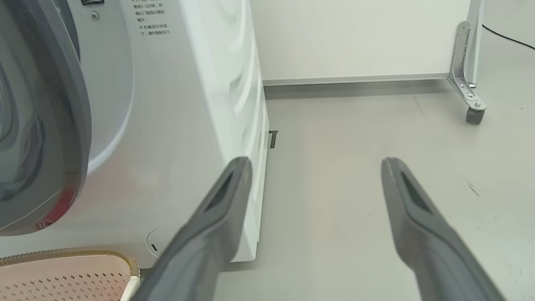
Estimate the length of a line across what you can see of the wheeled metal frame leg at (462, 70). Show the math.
True size ~ 25.7 cm
Opposite edges: (455, 33), (473, 123)
Apparent size = sqrt((473 - 455)**2 + (123 - 33)**2) = 92 px
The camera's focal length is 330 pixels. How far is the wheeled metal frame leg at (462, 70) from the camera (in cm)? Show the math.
Depth = focal length * true size / apparent size = 330 * 25.7 / 92 = 92.2 cm
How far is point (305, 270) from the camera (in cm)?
56.7
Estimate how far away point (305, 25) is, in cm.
90.4
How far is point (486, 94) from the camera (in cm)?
101.6
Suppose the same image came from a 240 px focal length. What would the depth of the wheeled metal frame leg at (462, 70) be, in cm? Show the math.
Depth = focal length * true size / apparent size = 240 * 25.7 / 92 = 67.0 cm
